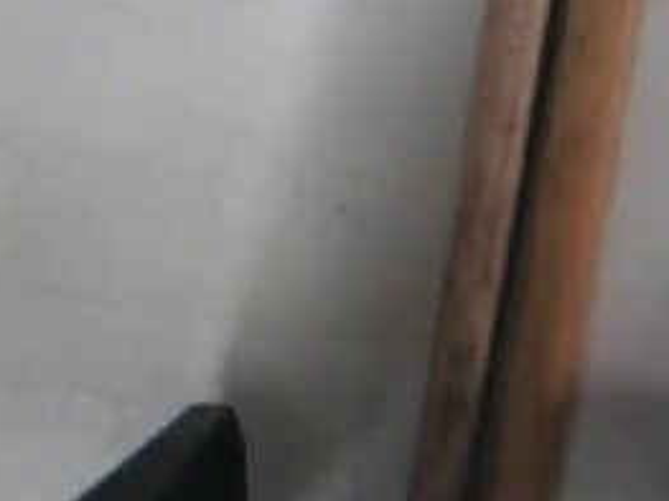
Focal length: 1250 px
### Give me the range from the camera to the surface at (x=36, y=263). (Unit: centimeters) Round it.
around 13 centimeters

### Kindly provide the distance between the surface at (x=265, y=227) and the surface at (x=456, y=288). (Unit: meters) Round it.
around 0.02 meters

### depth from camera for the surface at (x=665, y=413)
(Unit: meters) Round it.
around 0.12 meters

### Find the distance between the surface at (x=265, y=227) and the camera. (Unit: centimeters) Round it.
around 12 centimeters

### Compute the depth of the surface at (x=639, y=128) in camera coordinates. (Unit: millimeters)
around 115 millimeters

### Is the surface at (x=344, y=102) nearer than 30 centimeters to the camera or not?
yep

